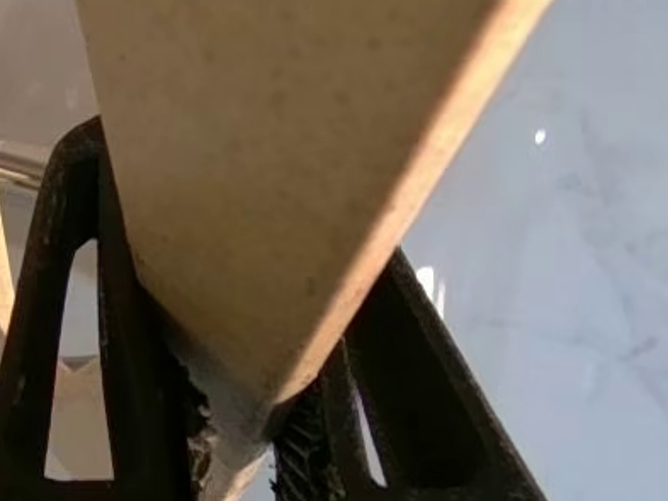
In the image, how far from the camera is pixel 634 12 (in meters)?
0.660

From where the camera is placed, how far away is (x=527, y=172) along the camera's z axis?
0.629m

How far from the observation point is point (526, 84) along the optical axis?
63.5 cm

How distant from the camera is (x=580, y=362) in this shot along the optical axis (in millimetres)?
613

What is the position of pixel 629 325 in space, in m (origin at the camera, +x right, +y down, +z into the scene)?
(0.149, 0.038, 0.622)

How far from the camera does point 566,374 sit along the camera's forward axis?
61.1 centimetres

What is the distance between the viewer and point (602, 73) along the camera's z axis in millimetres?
649

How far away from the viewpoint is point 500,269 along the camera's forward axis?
24.24 inches

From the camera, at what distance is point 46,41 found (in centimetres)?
58.5

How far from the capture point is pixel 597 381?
0.613 m
